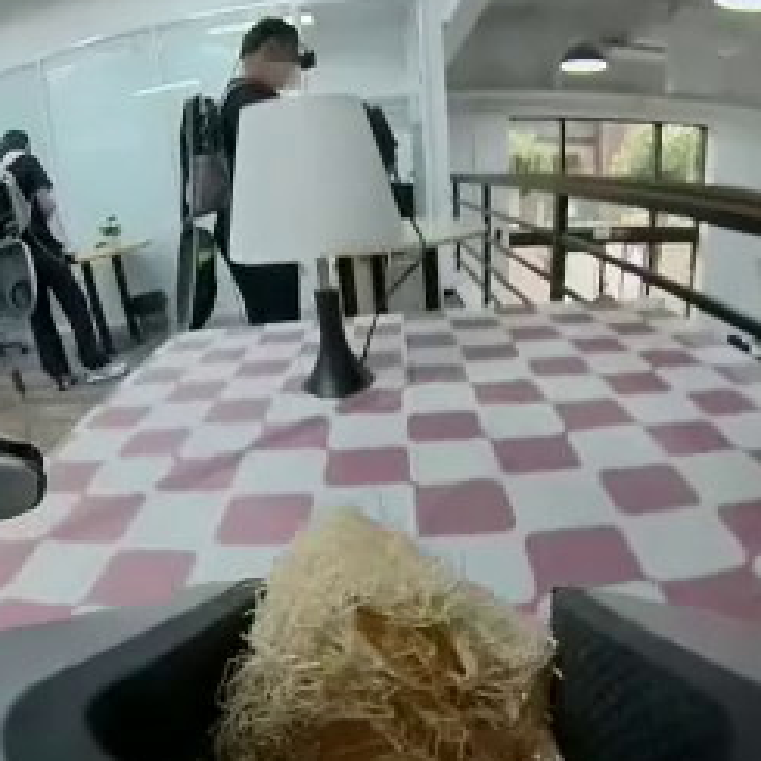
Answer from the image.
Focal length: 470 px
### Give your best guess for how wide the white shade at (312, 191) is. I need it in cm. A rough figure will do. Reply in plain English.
The real width of the white shade at (312, 191) is roughly 17 cm.

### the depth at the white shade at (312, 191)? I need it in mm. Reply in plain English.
The distance between the lens and the white shade at (312, 191) is 467 mm.

